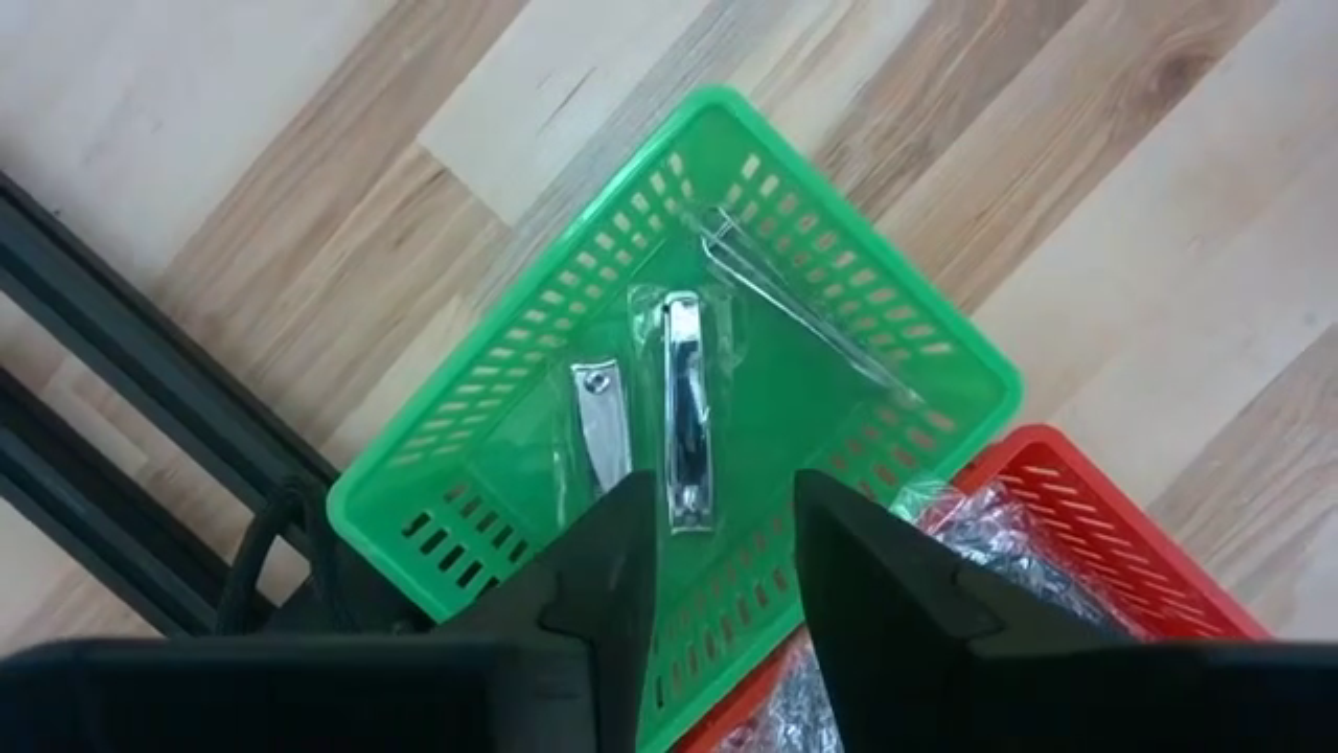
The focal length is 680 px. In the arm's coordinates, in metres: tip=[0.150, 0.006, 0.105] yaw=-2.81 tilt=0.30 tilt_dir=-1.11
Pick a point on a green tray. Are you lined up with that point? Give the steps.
Green tray: at (448, 513)
Where the gripper would land: (719, 424)
Offset right in the picture ≈ -0.084 m
Offset up in the picture ≈ -0.026 m
Picture right, in the arm's axes = (cos(yaw), sin(yaw)) = (cos(-2.81), sin(-2.81)) = (-0.946, -0.326)
Picture up, in the arm's axes = (-sin(yaw), cos(yaw)) = (0.326, -0.946)
Move = offset right · picture right + offset up · picture up = -0.084 · (-0.946, -0.326) + (-0.026) · (0.326, -0.946) = (0.071, 0.052) m
Target = tip + move = (0.150, 0.006) + (0.071, 0.052) = (0.221, 0.058) m
Distance to move = √(0.071² + 0.052²) = 0.088 m
Lined up (within 0.02 m)? 0.088 ≥ 0.02, so no
